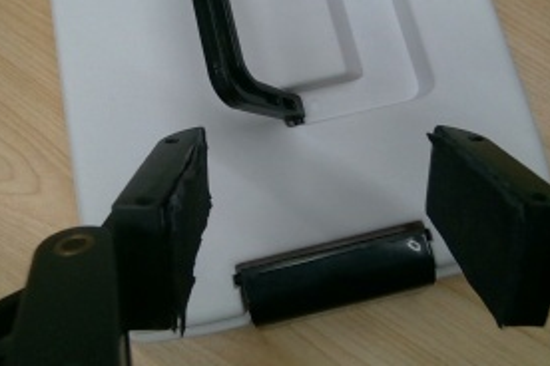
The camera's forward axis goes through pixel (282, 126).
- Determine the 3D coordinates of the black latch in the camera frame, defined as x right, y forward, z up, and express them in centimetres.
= [2.0, 15.5, -5.3]
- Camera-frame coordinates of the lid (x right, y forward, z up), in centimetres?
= [-5.1, 18.2, 3.8]
